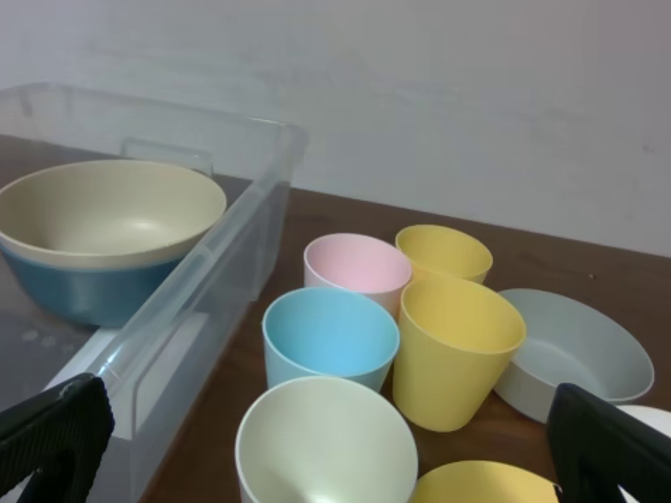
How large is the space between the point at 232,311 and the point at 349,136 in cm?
32.6

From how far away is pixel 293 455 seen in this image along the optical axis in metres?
0.237

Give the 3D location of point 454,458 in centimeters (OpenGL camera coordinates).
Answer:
(7.5, -13.1, -29.1)

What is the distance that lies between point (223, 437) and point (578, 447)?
240mm

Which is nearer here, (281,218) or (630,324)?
(281,218)

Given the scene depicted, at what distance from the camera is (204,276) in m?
0.205

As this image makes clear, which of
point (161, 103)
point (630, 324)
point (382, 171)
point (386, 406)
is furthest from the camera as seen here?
point (382, 171)

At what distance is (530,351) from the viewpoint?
0.391 meters

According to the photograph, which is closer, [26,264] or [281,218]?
[26,264]

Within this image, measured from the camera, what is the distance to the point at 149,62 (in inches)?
22.50

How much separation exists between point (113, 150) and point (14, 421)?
41.8cm

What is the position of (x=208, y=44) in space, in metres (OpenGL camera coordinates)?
(-0.155, 0.251, -0.549)

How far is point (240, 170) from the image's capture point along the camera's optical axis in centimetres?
41.9

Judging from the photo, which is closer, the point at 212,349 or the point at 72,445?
the point at 72,445

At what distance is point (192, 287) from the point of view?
19.5 centimetres

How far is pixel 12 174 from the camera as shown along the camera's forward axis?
15.65 inches

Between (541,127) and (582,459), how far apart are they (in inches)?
20.85

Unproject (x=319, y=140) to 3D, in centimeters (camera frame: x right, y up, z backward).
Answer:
(-2.0, 14.3, -59.0)

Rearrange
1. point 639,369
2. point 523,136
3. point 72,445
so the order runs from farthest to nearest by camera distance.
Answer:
point 523,136
point 639,369
point 72,445

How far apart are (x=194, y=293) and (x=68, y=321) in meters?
0.204

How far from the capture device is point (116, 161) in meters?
0.402

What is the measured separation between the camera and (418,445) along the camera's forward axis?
0.296 m

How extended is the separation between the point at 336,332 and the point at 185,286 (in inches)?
5.04
